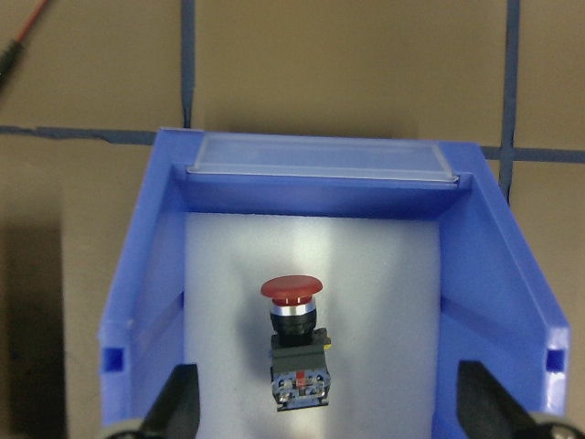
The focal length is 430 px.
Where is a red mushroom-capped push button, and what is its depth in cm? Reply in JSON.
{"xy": [287, 290], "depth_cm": 25.8}
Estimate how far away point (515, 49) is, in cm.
31.9
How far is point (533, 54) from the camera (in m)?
0.320
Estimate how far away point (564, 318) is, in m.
0.191
